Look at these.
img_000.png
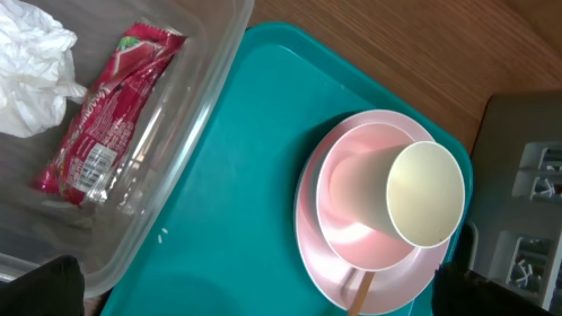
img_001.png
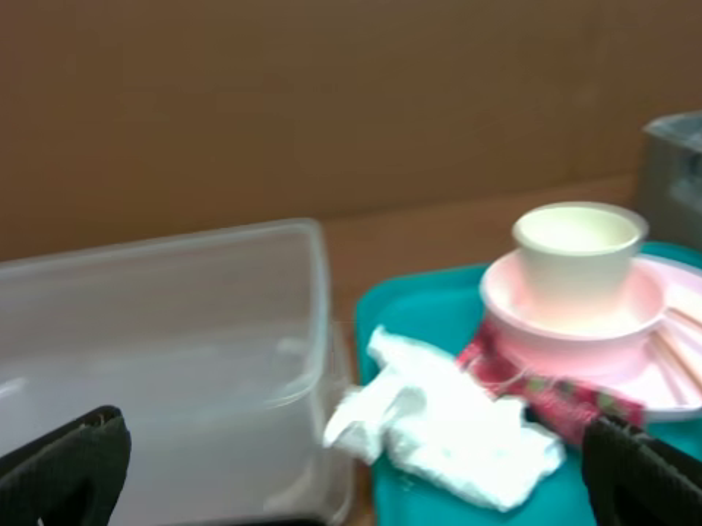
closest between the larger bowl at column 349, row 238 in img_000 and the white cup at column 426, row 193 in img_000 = The white cup
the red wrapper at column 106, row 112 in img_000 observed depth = 23.5 centimeters
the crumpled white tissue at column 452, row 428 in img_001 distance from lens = 26.4 centimeters
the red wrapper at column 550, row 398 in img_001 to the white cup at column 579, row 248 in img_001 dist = 10.3 centimeters
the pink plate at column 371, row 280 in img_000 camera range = 33.1 centimeters
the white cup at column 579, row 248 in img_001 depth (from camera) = 30.6 centimeters
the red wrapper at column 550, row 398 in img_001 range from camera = 26.1 centimeters
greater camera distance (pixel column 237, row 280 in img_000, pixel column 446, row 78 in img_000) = Pixel column 446, row 78 in img_000
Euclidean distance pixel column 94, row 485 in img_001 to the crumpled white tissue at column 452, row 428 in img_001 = 21.4 centimeters
